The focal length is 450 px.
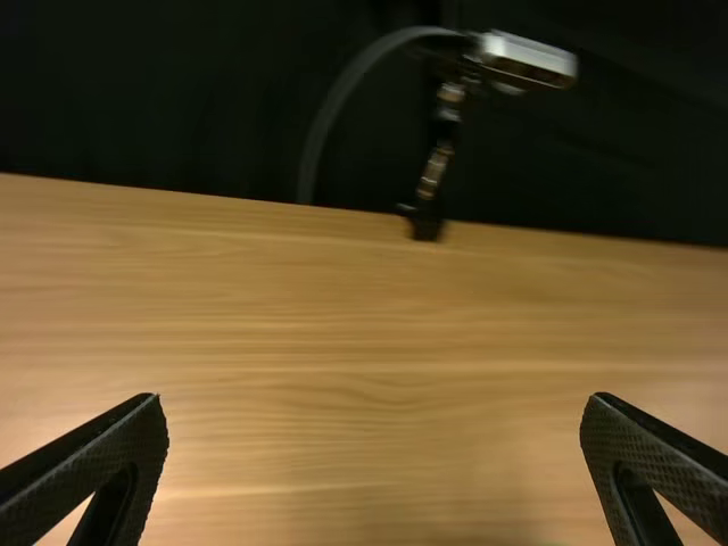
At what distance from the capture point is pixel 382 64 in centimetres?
54.9

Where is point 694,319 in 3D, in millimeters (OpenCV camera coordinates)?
(464, 69, 626)

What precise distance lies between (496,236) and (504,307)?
135 millimetres

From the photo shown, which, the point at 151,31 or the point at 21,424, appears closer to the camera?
the point at 21,424

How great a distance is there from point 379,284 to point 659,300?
0.422 m

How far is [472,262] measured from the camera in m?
0.590

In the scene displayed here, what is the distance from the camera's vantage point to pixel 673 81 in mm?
614

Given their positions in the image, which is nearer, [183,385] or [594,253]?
[183,385]

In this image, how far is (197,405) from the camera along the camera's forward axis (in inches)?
14.94

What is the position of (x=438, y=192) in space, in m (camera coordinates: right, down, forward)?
(0.098, -0.108, 0.619)

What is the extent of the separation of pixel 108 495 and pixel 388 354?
405mm

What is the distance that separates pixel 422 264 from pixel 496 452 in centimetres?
23.7

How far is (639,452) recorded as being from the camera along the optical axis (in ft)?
0.218

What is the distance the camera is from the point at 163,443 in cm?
8.1

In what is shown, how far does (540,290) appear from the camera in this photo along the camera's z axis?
0.586 m

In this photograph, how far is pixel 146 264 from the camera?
0.462m

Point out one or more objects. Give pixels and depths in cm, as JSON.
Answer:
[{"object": "stand", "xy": [428, 223], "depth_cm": 58.1}, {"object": "wooden counter", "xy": [341, 340], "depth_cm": 46.0}]

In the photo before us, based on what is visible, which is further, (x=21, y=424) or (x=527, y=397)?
(x=527, y=397)
